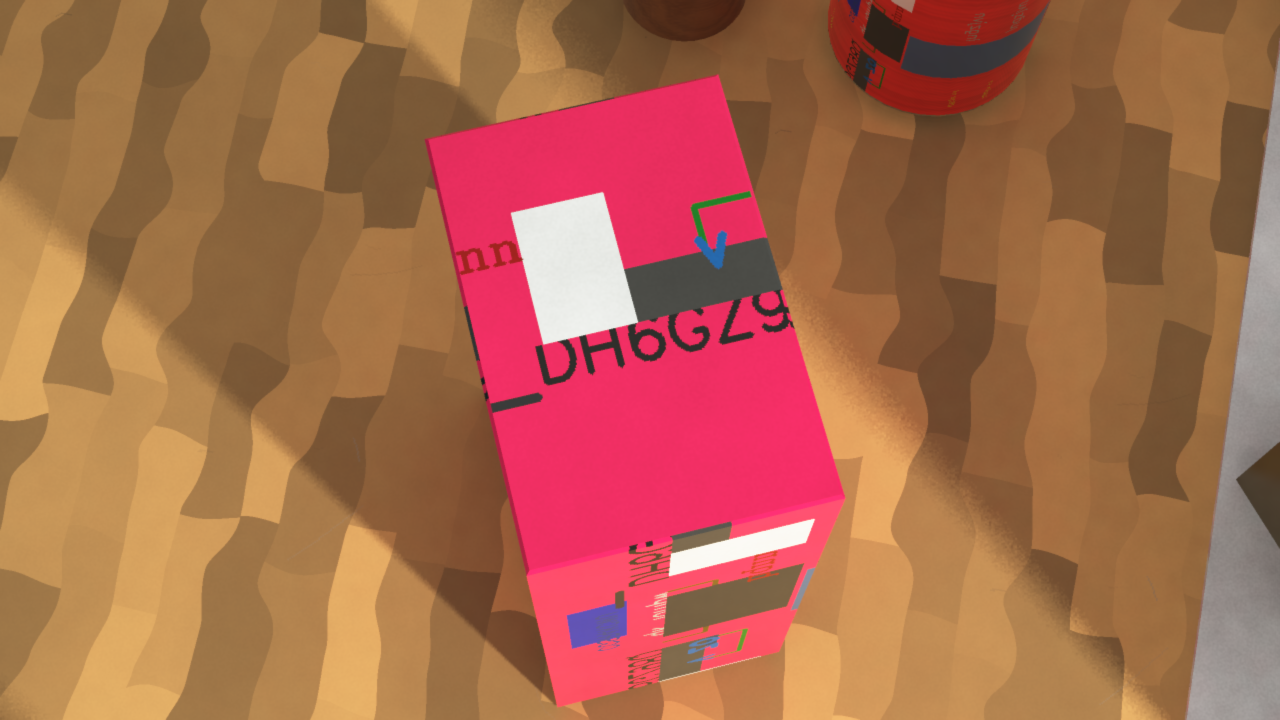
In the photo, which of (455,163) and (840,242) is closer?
(455,163)

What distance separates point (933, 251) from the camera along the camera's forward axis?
1.818 feet

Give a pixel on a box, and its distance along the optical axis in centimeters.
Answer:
(639, 383), 36.2 centimeters

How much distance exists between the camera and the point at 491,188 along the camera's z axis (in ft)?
1.236

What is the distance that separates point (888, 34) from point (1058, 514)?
152 millimetres

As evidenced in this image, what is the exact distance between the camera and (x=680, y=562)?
37.2 centimetres

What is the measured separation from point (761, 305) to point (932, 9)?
17.6 cm

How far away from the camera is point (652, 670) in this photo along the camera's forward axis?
0.487 metres

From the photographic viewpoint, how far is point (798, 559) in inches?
15.68

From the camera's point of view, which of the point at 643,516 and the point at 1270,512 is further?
the point at 1270,512

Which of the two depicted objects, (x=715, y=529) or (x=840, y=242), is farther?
(x=840, y=242)

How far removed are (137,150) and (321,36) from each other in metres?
0.070

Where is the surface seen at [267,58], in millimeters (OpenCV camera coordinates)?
(-121, -98, 576)

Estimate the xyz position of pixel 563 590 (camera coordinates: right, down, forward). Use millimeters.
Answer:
(-16, 48, 369)

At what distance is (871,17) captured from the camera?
0.531 meters

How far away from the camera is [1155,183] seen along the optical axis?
56.3cm

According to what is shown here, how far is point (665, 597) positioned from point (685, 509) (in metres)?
0.054

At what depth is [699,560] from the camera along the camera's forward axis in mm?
374
